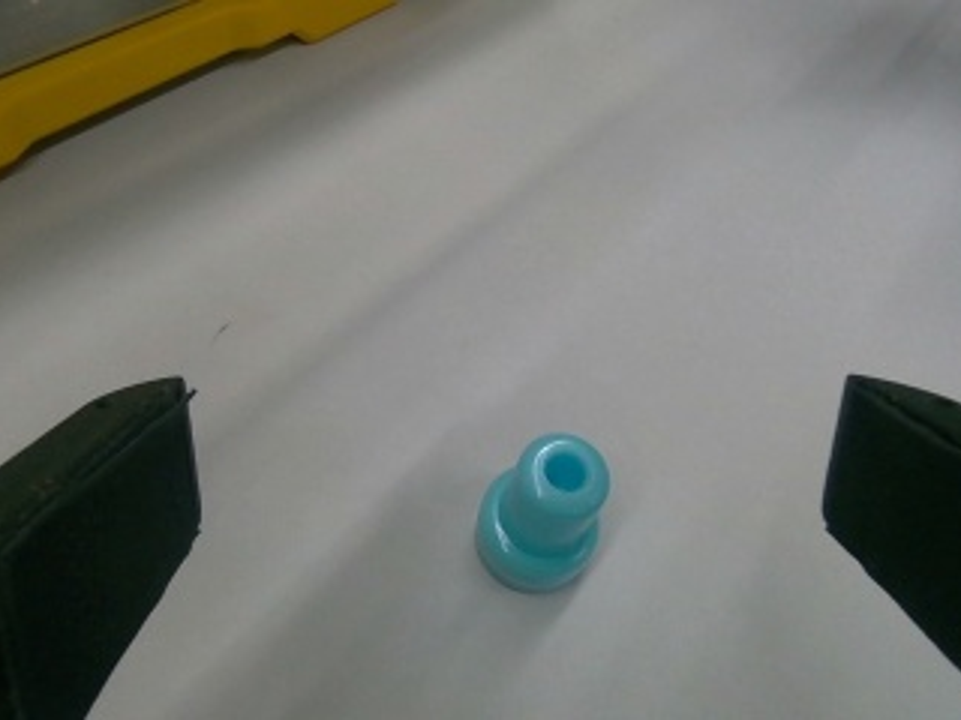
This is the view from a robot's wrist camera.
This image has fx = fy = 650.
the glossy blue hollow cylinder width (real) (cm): 2.5
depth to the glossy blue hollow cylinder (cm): 11.9
